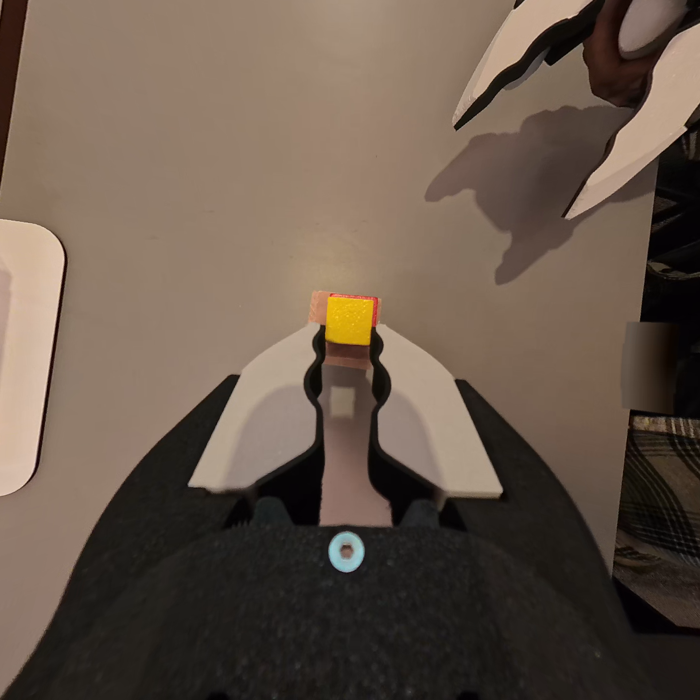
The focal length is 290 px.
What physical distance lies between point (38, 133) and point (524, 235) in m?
0.434

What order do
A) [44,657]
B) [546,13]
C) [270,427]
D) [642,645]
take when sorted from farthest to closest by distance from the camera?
1. [642,645]
2. [546,13]
3. [270,427]
4. [44,657]

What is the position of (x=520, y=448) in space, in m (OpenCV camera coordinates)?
(0.042, 0.024, 0.073)

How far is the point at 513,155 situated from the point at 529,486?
317 millimetres

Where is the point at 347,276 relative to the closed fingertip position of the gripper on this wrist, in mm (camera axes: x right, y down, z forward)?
(-1, -56, 120)

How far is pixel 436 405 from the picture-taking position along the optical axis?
0.084 m

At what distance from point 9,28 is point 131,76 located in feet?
0.344

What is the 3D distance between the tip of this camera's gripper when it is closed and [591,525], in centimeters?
31.3

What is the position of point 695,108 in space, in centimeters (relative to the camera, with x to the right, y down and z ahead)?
(16.6, -11.6, 14.1)

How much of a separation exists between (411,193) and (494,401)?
0.675ft

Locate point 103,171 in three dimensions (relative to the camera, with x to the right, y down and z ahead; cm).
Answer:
(-21.1, -15.3, 25.2)

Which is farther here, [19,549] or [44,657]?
[19,549]

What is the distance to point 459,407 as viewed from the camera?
84mm

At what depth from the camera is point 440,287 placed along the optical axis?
269 mm

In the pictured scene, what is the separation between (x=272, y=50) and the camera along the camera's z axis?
0.261 m

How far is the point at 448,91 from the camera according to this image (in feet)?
0.885

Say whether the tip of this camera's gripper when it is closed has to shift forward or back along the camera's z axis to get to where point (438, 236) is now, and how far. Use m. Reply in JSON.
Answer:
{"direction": "forward", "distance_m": 0.125}

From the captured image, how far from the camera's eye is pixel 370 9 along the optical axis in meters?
0.266

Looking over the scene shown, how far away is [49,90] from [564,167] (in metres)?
0.460

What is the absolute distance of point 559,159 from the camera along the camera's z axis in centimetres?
27.5

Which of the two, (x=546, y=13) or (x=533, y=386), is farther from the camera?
(x=533, y=386)

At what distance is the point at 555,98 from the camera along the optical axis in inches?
10.84

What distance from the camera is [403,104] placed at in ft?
0.877

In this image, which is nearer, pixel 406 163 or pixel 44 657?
pixel 44 657

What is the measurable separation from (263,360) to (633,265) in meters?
0.357

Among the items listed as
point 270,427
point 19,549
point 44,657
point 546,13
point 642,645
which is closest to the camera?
point 44,657

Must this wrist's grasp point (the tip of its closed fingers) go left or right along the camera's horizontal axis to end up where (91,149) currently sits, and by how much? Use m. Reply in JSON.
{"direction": "left", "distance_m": 0.220}
